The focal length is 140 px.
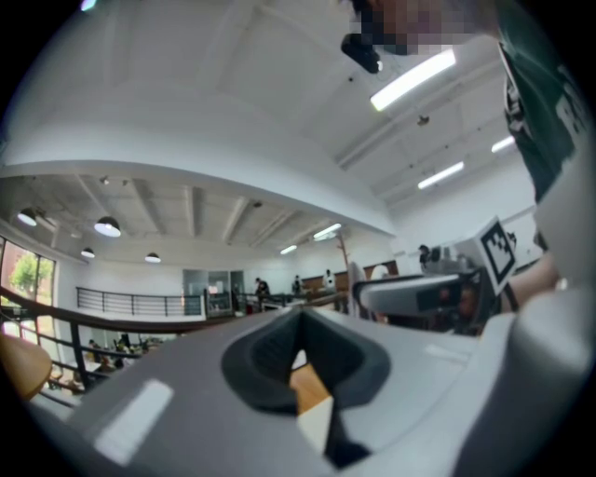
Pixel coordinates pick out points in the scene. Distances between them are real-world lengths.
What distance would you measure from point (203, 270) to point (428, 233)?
8.831 m

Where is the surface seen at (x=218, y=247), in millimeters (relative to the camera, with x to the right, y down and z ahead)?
(-3808, 424, 6053)

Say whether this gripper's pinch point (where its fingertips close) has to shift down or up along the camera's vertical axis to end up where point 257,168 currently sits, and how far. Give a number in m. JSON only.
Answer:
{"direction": "up", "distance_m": 0.804}

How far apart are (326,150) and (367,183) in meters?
1.723

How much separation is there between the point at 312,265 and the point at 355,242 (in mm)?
2269

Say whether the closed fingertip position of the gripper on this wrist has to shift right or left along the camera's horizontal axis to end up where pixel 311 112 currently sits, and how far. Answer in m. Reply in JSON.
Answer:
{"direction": "right", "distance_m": 0.189}

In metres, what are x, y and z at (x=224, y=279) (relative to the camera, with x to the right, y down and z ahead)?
(-3.596, 2.013, 6.165)

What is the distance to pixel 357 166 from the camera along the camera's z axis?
9.766ft

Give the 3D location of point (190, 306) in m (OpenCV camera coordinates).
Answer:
(-4.535, 2.863, 4.631)

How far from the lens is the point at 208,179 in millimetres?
1057

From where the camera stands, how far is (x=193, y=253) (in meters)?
5.248

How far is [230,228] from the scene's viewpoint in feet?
16.056

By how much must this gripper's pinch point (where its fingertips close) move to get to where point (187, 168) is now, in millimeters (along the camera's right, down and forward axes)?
(-937, -638, 802)

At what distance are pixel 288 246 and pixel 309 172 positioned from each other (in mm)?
4806

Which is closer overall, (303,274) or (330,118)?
(330,118)

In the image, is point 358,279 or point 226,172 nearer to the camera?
point 226,172

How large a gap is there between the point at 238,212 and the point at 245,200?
26.54 inches

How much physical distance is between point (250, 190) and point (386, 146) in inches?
120.19

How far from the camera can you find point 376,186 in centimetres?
371.9

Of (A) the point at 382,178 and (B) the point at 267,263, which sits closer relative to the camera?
(A) the point at 382,178

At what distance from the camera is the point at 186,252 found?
200.12 inches

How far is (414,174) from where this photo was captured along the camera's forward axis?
9.763 feet

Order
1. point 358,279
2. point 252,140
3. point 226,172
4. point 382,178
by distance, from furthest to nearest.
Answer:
point 382,178
point 252,140
point 358,279
point 226,172

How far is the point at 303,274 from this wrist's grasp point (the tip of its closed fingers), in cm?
695.1

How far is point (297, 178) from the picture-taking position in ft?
5.663

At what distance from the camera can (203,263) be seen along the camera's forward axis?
5.443 meters

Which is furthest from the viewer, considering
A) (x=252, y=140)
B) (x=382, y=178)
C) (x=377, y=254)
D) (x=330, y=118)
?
(x=377, y=254)
